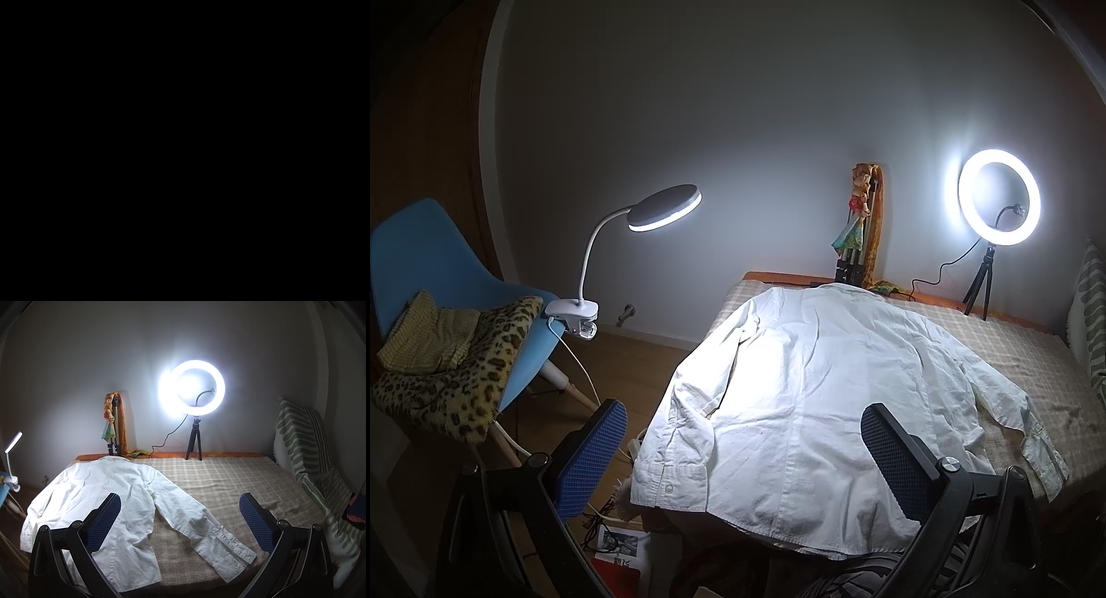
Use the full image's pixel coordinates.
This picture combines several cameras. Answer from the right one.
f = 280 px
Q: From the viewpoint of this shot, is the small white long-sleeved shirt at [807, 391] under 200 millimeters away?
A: no
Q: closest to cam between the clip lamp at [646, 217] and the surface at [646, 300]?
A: the clip lamp at [646, 217]
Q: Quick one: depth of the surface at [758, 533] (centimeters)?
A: 23.8 centimeters
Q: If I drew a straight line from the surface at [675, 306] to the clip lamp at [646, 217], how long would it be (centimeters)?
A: 68.9 centimeters
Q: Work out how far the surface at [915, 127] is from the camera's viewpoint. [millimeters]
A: 464 millimeters
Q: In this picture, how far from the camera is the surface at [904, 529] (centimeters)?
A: 20.5 centimeters
